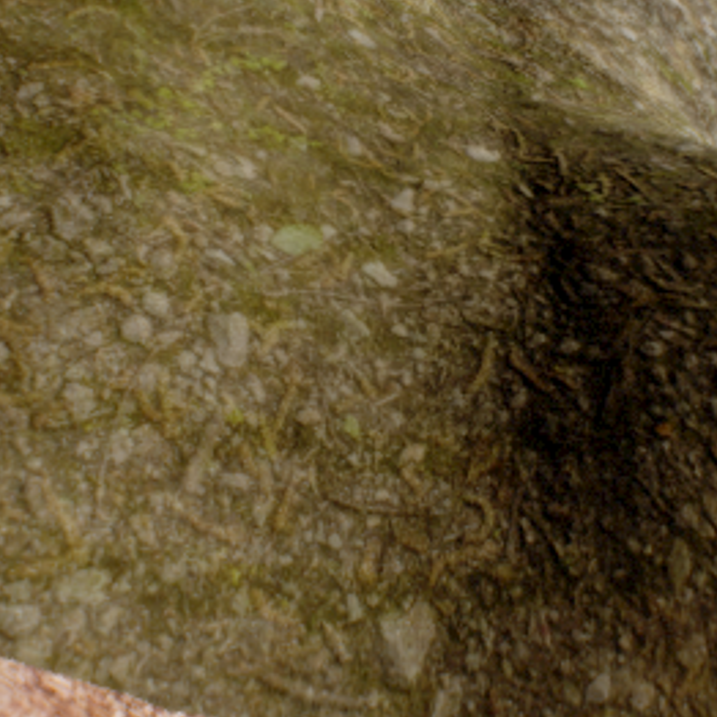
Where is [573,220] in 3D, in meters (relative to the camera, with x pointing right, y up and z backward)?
(6.60, 4.30, -25.76)

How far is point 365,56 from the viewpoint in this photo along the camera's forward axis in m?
30.3

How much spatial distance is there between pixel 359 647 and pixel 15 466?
24.8 ft

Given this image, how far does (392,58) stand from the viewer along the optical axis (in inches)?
1231

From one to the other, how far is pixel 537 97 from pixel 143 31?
627 inches

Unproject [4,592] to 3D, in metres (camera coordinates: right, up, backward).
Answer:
(-5.94, -3.74, -16.86)

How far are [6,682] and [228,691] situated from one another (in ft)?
12.7

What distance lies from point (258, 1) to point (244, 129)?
6818mm

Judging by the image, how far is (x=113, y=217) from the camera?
69.3ft

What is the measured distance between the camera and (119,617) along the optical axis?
693 inches

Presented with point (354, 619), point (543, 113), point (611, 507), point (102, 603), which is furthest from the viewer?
point (543, 113)

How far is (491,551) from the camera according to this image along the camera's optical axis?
67.2 ft

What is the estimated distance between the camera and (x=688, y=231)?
81.7ft

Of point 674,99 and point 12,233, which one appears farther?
point 674,99

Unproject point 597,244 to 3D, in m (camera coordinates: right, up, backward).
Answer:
(7.09, 3.43, -24.91)

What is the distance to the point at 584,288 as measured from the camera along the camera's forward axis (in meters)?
24.1

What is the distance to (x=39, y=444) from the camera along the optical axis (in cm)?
1822

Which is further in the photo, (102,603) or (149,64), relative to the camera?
(149,64)

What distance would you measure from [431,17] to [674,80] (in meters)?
16.4

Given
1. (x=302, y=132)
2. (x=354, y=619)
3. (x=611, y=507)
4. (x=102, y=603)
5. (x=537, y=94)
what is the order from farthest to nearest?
1. (x=537, y=94)
2. (x=302, y=132)
3. (x=611, y=507)
4. (x=354, y=619)
5. (x=102, y=603)

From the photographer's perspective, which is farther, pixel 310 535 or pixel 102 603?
pixel 310 535

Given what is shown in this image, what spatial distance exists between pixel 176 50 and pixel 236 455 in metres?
12.5

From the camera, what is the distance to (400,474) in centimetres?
2109
